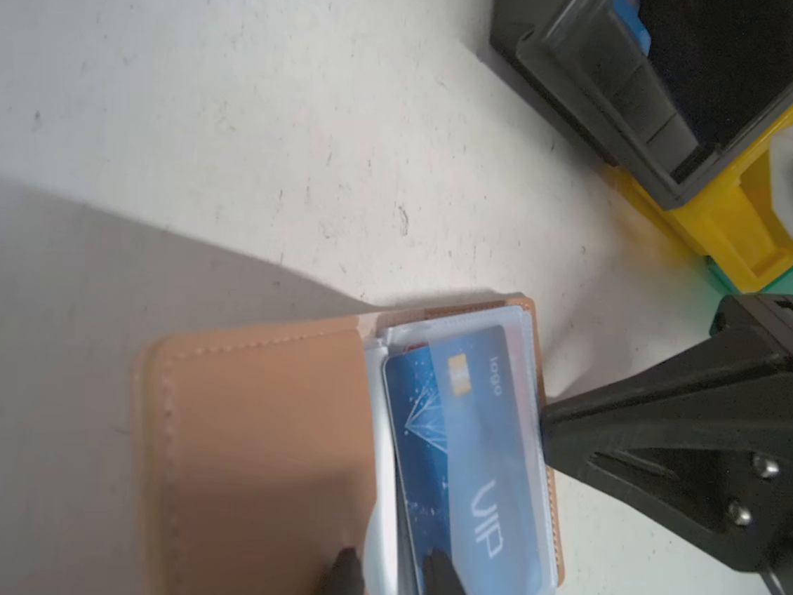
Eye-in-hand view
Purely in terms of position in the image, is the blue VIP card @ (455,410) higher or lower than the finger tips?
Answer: Higher.
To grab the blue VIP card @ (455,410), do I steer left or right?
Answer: Right.
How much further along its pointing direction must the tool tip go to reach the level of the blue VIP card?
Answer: 5.3cm.
